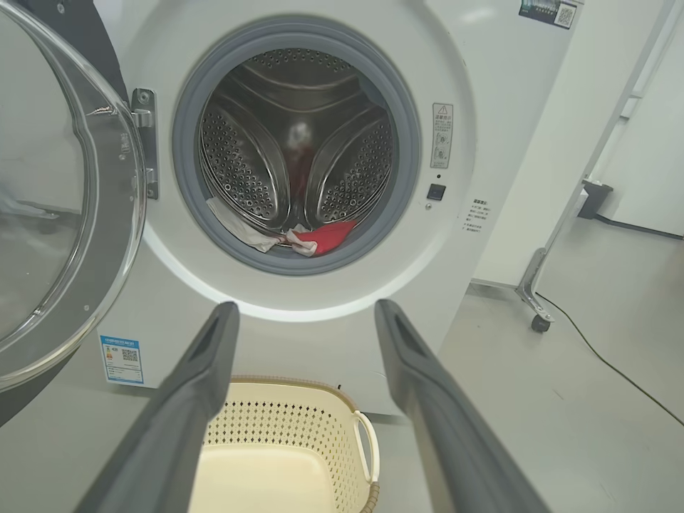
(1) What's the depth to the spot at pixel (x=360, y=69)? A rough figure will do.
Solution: approx. 0.37 metres
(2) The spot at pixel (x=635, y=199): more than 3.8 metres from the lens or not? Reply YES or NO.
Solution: NO
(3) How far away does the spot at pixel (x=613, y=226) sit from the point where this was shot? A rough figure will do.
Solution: approx. 2.70 metres
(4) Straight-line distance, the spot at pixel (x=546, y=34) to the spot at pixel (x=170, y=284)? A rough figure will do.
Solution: approx. 0.52 metres
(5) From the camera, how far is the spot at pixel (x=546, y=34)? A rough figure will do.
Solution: approx. 0.39 metres
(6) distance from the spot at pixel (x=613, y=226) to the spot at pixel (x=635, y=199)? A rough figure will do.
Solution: approx. 0.22 metres
